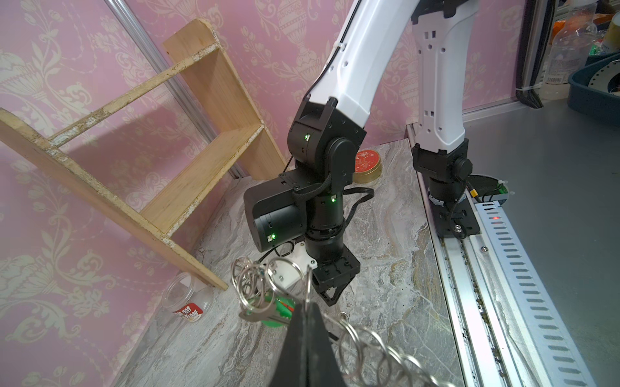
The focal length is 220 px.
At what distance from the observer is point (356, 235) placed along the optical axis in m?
0.512

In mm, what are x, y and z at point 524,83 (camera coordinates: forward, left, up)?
(562, -564, 259)

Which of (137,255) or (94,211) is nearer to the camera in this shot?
(94,211)

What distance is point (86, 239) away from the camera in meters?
0.518

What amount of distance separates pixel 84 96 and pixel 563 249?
1.038 m

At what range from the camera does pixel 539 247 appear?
355mm

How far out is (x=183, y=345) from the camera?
49.9 cm

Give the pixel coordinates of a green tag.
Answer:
[275,309]

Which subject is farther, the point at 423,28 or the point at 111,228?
the point at 111,228

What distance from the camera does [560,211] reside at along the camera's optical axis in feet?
1.237

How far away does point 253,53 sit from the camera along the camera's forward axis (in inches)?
26.33

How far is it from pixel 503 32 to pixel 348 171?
24.23 inches

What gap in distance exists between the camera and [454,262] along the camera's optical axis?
15.34 inches

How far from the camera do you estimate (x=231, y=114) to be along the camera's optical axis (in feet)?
2.202

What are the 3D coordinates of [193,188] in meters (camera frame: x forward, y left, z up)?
(0.528, 0.277, 0.002)

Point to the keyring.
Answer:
(254,315)

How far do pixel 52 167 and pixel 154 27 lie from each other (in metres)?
0.542

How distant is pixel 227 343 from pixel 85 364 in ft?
1.118

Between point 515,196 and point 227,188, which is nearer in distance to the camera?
point 515,196
